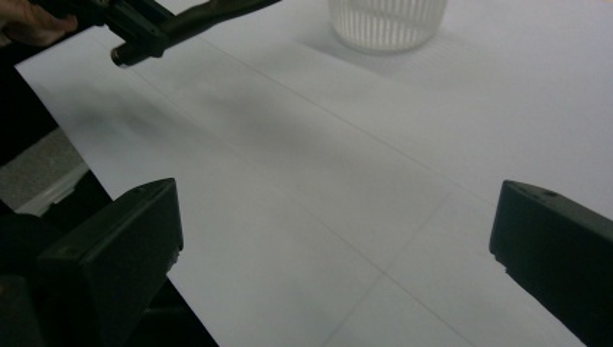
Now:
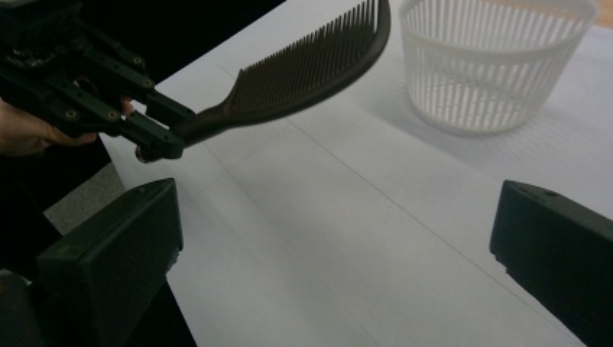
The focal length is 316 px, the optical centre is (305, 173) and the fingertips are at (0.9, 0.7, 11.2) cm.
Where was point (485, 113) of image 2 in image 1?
[392, 33]
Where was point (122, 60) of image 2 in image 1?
out of view
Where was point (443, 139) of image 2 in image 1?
[361, 58]
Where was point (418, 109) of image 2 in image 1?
[340, 35]
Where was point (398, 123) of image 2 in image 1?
[324, 50]
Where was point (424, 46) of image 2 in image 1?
out of view
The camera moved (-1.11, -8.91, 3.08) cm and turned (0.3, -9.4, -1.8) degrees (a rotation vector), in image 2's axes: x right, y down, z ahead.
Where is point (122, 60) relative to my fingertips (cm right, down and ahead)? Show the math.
Match in image 1: out of view, so can't triangulate
Estimated depth ~ 22.8 cm
Right of the camera ~ -13.4 cm
Down from the camera ~ -8.3 cm
From the fingertips = (right, down, depth) - fingertips = (-13.4, -8.3, 22.8) - (0.9, 0.7, 11.2) = (-14.3, -9.0, 11.6) cm
Between the fingers? no
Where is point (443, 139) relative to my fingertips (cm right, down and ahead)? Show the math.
Match in image 1: (361, 58)
Lens distortion: small
Corrected for the turn = (361, 58) rotated by (-0.3, 9.4, 1.8) degrees = (420, 57)
Parallax in y = 57 - 139 = -82 px
Pixels from centre = 57 - 173 = -116 px
Depth = (focal length * move down - pixels from centre * move ahead) / parallax = (316 * (-8.91) - (-116) * 3.08) / (-82) = (-2815.56 - (-357.28)) / (-82) = -2458.28 / (-82) = 30.0 cm
Right of the camera = (x - centre x) * depth / focal length = (443 - 305) * 30.0 / 316 = 13.1 cm
Down from the camera = (y - centre y) * depth / focal length = (139 - 173) * 30.0 / 316 = -3.2 cm
From the fingertips = (right, down, depth) - fingertips = (13.1, -3.2, 30.0) - (0.9, 0.7, 11.2) = (12.2, -3.9, 18.8) cm
Between the fingers? no
